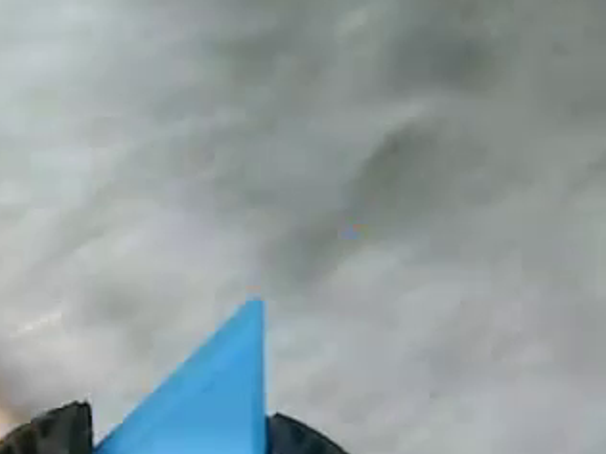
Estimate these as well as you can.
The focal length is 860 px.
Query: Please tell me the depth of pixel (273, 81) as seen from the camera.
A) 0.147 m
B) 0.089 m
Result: A
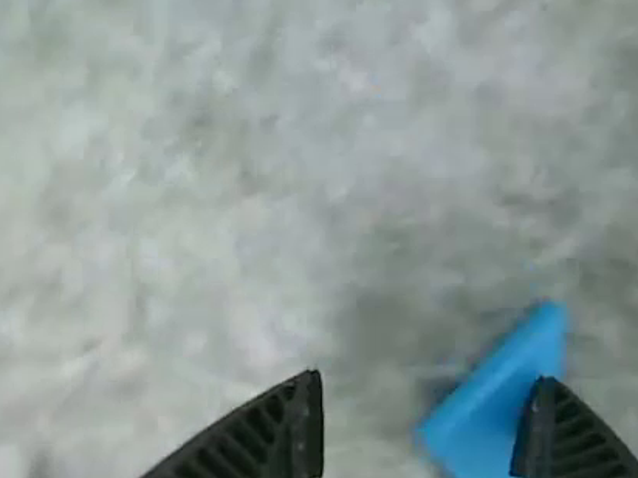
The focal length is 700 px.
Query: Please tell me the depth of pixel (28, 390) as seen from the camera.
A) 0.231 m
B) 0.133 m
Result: B
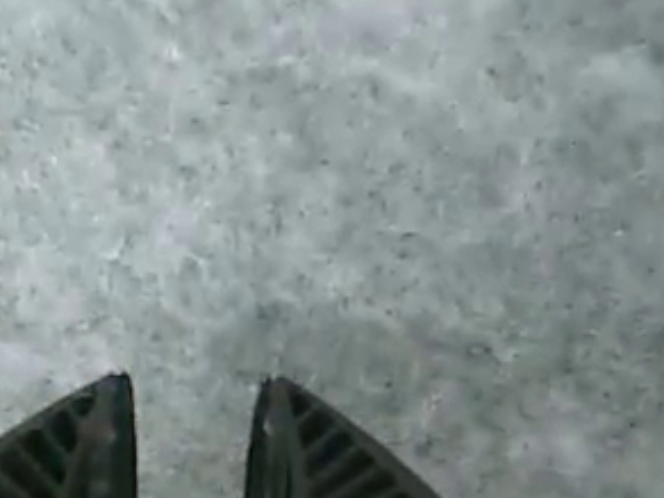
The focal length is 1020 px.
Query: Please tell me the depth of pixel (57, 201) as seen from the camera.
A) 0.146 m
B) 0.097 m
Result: A
